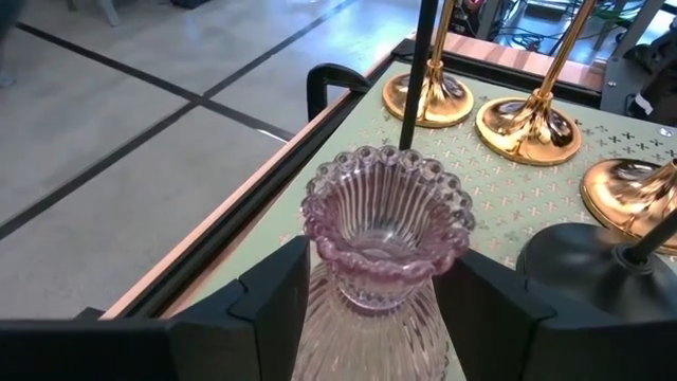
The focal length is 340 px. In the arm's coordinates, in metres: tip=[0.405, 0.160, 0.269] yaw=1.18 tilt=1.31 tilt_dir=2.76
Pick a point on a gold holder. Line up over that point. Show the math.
Gold holder: pixel (628, 185)
Going straight down, the gripper lands at: (372, 253)
Gap right in the picture ≈ 0.149 m
Gap up in the picture ≈ 0.077 m
Picture right, in the arm's axes = (cos(yaw), sin(yaw)) = (cos(1.18), sin(1.18)) = (0.381, 0.925)
Picture up, in the arm's axes = (-sin(yaw), cos(yaw)) = (-0.925, 0.381)
Move = gap right × picture right + gap up × picture up = 0.149 × (0.381, 0.925) + 0.077 × (-0.925, 0.381) = (-0.014, 0.167) m
Target = tip + move = (0.405, 0.160) + (-0.014, 0.167) = (0.391, 0.327) m
Distance to move = √((-0.014)² + 0.167²) = 0.168 m
Lined up to begin with (within 0.02 m)? 0.168 ≥ 0.02, so no
